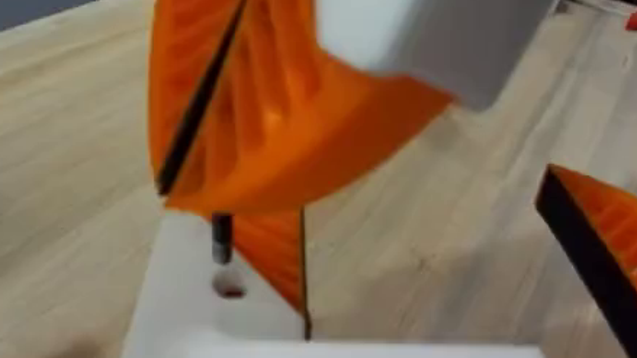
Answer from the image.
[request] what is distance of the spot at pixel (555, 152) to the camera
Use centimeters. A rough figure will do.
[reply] 51 cm
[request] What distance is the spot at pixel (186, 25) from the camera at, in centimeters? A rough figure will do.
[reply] 14 cm
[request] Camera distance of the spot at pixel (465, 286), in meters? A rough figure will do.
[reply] 0.37 m
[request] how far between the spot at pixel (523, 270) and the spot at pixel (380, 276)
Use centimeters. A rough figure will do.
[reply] 11 cm
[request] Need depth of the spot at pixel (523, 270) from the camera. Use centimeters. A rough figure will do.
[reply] 39 cm
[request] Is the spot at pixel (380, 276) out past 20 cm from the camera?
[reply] Yes
